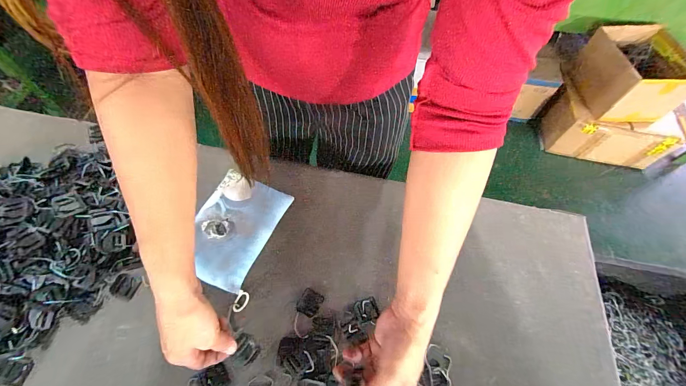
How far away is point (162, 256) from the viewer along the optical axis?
0.29m

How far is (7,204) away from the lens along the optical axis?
15.89 inches

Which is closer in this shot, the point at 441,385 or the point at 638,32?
the point at 441,385

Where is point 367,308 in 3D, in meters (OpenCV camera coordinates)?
(0.033, 0.159, 0.420)

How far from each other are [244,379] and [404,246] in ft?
0.85

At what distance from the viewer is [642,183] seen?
1.29 meters

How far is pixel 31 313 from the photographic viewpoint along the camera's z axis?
38.6 cm

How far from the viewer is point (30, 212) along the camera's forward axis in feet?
1.31

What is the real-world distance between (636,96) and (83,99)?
2095 millimetres

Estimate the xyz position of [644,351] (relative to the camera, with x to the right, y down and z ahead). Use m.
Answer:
(0.491, 0.257, 0.499)

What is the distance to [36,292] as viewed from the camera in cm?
38.9

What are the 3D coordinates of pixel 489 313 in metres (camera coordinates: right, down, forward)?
(0.207, 0.170, 0.433)

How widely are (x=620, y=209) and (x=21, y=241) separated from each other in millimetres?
1769

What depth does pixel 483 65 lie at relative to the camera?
0.23m

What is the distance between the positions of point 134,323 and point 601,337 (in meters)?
0.64

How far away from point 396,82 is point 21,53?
1.42 m

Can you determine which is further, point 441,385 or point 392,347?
point 441,385

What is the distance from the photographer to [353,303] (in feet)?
1.40

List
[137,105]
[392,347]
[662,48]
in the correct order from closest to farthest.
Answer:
[137,105]
[392,347]
[662,48]

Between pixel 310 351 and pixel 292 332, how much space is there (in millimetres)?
34

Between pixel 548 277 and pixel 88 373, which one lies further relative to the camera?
pixel 548 277

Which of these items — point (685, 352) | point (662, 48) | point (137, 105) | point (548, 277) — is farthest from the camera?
point (662, 48)

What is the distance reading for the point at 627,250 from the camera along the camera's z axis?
1139 millimetres
